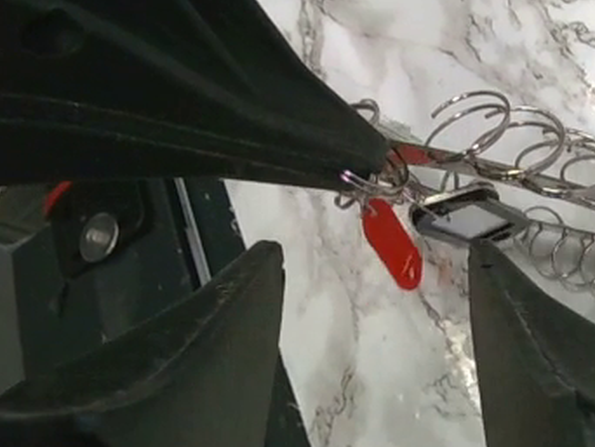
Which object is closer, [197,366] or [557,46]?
[197,366]

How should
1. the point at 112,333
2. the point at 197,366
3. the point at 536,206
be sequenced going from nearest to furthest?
the point at 197,366
the point at 536,206
the point at 112,333

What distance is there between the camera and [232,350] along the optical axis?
107 millimetres

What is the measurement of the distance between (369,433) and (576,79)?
18.4 cm

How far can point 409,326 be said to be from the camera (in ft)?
1.01

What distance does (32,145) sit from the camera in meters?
0.12

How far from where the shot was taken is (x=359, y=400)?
1.024 ft

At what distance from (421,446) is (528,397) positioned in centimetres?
22.4

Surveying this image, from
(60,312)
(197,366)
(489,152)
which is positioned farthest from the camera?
(60,312)

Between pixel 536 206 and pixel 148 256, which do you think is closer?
pixel 536 206

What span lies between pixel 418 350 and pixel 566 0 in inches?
7.03

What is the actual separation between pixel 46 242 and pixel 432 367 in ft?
0.91

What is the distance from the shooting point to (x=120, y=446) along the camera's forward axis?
6.8 centimetres

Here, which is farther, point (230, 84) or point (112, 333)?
point (112, 333)

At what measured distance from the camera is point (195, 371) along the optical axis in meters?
0.09

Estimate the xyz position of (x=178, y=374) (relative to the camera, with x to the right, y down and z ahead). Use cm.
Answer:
(-1.4, 1.8, 8.5)

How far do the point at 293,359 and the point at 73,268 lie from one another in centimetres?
16.7

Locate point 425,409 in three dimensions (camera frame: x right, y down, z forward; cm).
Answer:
(5.5, 7.9, 29.4)

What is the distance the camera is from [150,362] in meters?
0.09

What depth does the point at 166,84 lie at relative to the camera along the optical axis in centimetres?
12.3

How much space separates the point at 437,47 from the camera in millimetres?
340

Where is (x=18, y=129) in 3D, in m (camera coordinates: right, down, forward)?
(-0.045, -0.016, 0.118)

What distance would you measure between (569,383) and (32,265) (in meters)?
0.44
